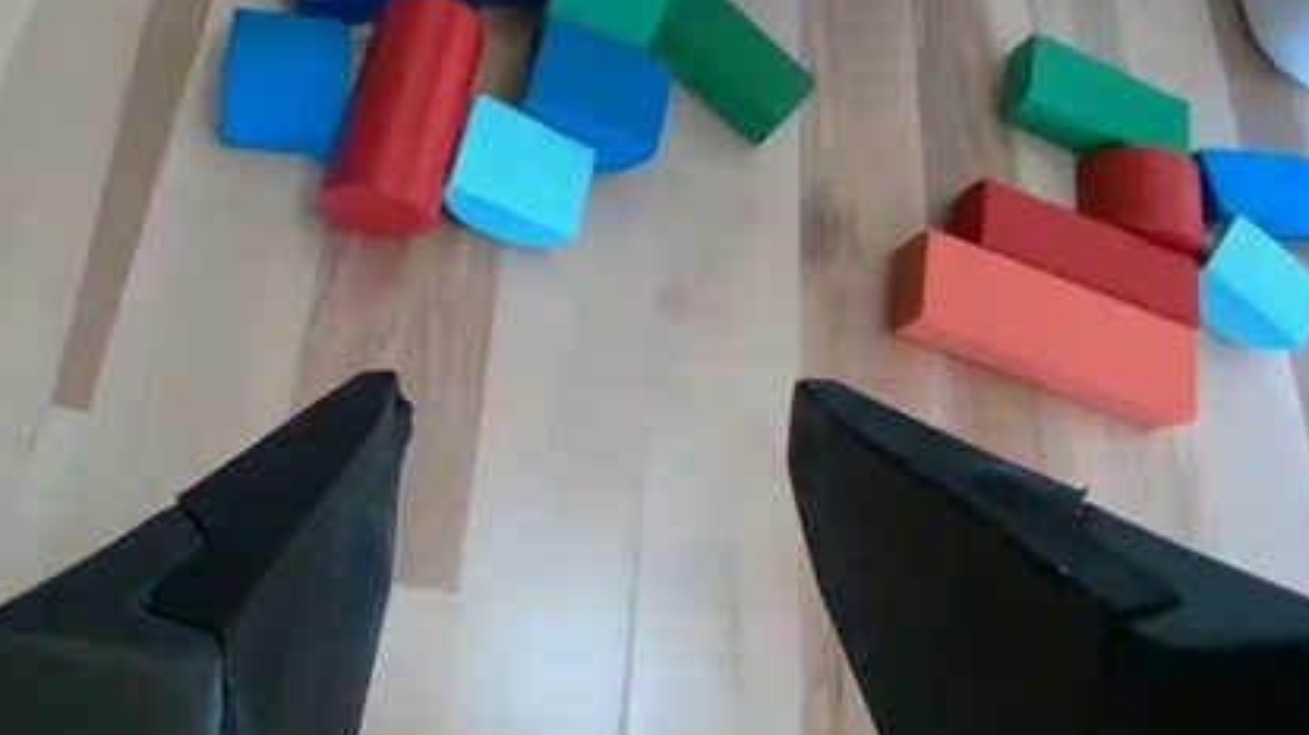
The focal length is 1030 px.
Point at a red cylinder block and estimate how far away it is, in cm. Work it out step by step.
Location: (417, 77)
Opposite edges: (355, 100), (462, 128)
Apparent span = √((462 − 355)² + (128 − 100)²) = 111 px
Actual span ≈ 2.8 cm
Distance from the camera = focal length × actual span ÷ apparent span = 1030 × 2.8 ÷ 111 = 26.0 cm
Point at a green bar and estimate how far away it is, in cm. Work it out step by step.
Location: (1083, 105)
Opposite edges: (1007, 71), (1187, 148)
Apparent span = √((1187 − 1007)² + (148 − 71)²) = 196 px
Actual span ≈ 6.5 cm
Distance from the camera = focal length × actual span ÷ apparent span = 1030 × 6.5 ÷ 196 = 34.2 cm
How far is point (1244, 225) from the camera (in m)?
0.331
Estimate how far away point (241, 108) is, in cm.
26.1
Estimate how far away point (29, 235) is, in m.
0.247
